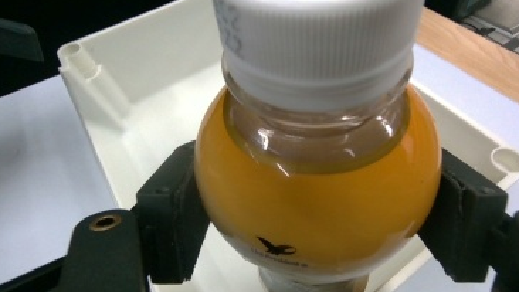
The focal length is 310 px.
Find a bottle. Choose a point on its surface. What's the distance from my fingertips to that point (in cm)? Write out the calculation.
Where the fingertips would meet: pixel (314, 167), depth ≈ 11.2 cm
Bottle: pixel (318, 148), depth ≈ 6.1 cm
Forward = object depth - fingertip depth = 6.1 - 11.2 = -5.1 cm
Right of the fingertips ≈ -0.3 cm
Down from the fingertips ≈ -0.7 cm
Distance = √(forward² + right² + down²) = √((-5.1)² + (-0.3)² + (-0.7)²) = 5.2 cm
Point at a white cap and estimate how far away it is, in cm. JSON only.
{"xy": [316, 36], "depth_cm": 4.4}
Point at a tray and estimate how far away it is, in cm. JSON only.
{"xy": [141, 74], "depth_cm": 30.3}
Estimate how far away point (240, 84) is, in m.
0.058
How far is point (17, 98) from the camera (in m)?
0.346
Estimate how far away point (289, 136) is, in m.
0.061
